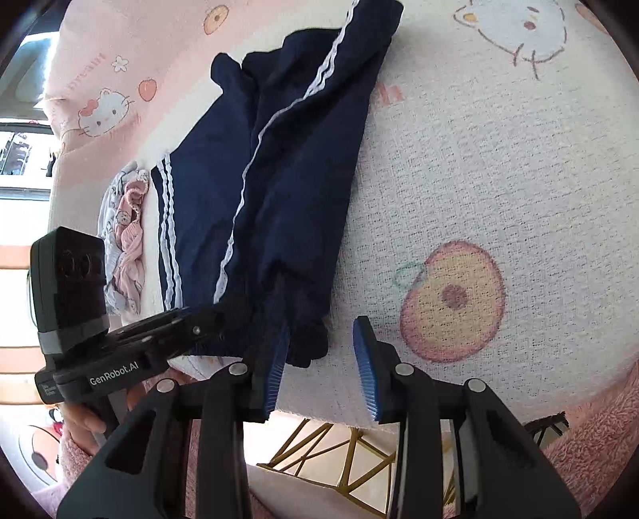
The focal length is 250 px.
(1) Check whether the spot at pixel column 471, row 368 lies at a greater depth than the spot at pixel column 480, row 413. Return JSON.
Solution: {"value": true}
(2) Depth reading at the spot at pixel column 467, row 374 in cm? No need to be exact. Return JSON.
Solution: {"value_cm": 10}
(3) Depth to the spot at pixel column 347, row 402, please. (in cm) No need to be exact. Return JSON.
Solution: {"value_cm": 12}
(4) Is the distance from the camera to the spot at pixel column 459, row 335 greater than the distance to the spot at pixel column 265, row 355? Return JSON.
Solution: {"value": true}
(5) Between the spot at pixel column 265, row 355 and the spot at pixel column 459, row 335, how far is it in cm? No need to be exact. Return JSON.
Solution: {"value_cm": 10}
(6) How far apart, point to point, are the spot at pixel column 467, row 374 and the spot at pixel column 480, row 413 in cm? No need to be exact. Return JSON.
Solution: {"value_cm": 6}
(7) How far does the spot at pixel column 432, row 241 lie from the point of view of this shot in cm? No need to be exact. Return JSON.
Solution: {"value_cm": 12}
